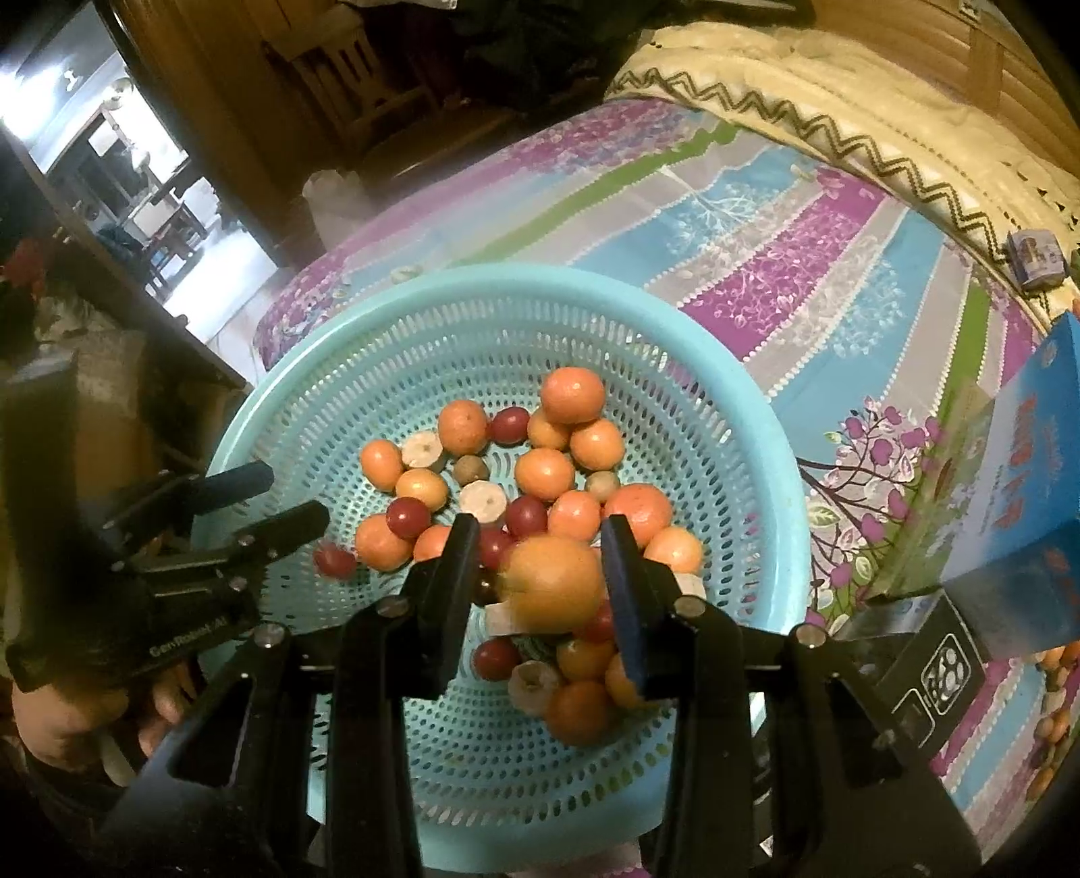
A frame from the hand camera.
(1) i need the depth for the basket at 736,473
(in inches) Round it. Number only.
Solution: 8
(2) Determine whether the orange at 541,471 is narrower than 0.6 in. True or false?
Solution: False
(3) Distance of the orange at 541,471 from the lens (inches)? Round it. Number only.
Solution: 11
